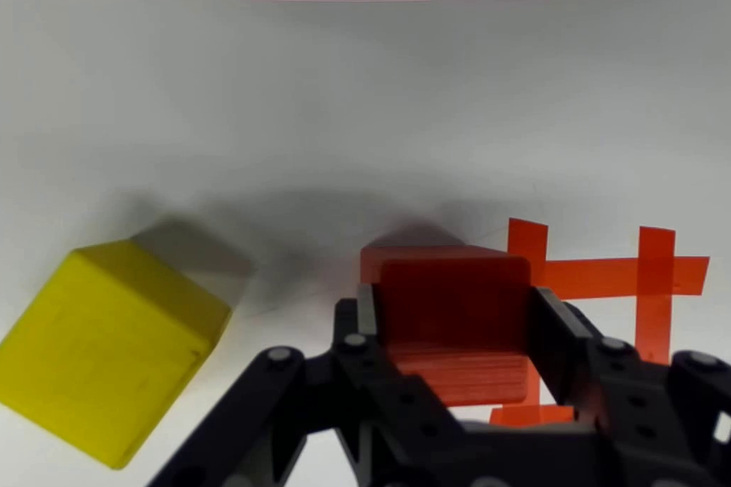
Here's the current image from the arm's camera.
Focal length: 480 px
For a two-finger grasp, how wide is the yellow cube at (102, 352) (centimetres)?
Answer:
4.8 cm.
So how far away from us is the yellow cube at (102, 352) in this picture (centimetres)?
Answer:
14.0 cm.
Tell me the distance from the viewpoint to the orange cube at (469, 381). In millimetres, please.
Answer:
159 mm.
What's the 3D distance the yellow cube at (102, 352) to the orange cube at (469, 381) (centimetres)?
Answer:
11.3 cm.
